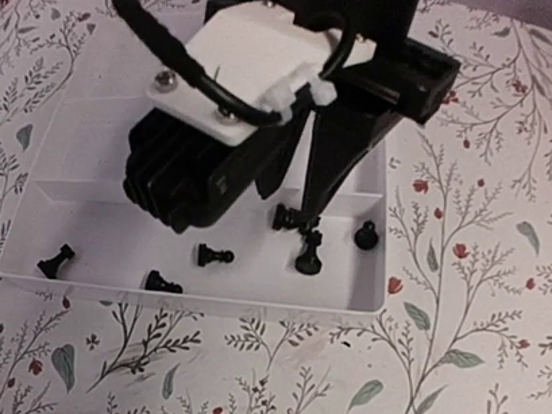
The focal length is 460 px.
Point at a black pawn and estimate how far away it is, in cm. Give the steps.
Position in the image: (307, 263)
Edge pixels: (308, 233), (308, 274)
Apparent size = 274 − 233 = 41 px
Physical size ≈ 2.8 cm
Depth = focal length × physical size / apparent size = 460 × 2.8 / 41 = 31.4 cm
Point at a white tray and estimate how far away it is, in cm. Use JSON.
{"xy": [76, 205], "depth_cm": 34.7}
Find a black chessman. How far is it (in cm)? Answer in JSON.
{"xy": [49, 266], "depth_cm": 31.5}
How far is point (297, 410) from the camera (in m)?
0.270
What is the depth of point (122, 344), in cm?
30.0
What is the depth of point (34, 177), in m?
0.328
